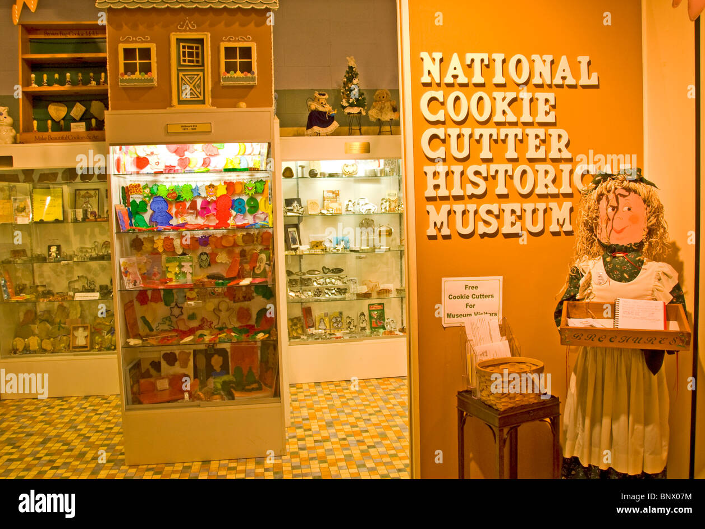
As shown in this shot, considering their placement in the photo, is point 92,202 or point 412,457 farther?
point 92,202

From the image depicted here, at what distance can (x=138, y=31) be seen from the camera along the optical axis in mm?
3590

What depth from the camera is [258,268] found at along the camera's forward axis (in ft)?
12.5

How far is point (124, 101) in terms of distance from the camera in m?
3.64

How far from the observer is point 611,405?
2.32m

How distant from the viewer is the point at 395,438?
3.97 metres

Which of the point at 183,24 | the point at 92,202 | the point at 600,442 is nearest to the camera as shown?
the point at 600,442

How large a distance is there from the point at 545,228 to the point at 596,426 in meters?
1.01

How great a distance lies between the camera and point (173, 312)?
3865 mm

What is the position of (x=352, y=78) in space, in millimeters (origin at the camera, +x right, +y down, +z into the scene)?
(-2, -1963, 5399)

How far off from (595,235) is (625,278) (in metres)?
0.25

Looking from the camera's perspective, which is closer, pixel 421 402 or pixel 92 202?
pixel 421 402

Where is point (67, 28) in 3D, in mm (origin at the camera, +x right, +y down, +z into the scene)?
(-2909, -2400, 5231)

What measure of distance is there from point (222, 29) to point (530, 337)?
2919mm

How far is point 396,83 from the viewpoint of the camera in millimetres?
5845

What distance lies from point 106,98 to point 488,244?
4.51 m

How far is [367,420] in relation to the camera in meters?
4.38

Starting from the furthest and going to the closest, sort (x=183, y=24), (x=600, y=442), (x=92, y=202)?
(x=92, y=202), (x=183, y=24), (x=600, y=442)

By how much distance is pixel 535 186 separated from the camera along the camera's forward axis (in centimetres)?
269

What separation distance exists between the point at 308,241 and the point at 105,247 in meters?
2.15

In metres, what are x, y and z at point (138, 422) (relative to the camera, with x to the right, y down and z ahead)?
(-1.54, 1.13, 3.68)

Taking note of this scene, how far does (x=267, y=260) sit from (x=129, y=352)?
1.21m

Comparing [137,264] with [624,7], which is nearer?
[624,7]
